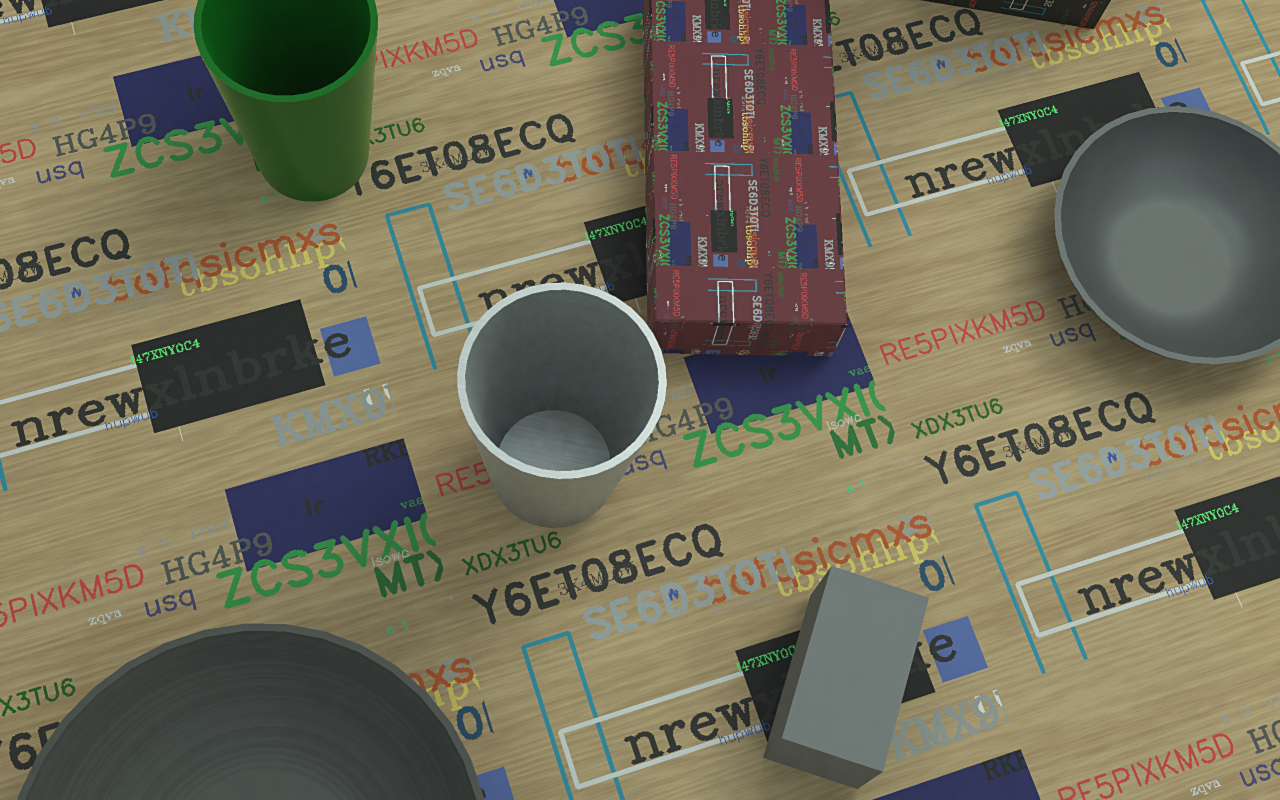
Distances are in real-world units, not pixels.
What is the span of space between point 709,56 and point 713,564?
23.5cm

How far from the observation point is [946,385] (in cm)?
82.1

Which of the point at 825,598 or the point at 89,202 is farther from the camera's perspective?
the point at 89,202

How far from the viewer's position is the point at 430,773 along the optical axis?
719 mm

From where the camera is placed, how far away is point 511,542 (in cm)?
78.0

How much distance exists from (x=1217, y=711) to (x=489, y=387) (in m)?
0.348

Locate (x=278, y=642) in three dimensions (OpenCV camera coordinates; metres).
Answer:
(-0.146, 0.098, 0.718)

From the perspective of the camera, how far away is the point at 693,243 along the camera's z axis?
2.595 feet

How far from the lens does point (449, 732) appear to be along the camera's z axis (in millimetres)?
704

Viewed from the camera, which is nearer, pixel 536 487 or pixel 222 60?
pixel 536 487

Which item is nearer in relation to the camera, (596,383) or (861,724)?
(861,724)

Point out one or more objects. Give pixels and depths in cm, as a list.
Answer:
- box (742, 178): 80.4 cm
- bowl (1176, 233): 85.2 cm

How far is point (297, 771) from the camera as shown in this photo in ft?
2.414

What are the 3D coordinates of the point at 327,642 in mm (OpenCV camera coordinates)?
(-125, 97, 714)

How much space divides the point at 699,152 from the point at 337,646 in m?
0.274

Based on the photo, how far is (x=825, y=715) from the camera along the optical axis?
71.1 cm

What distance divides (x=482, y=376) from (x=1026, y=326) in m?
0.271

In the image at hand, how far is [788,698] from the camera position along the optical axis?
2.401 feet
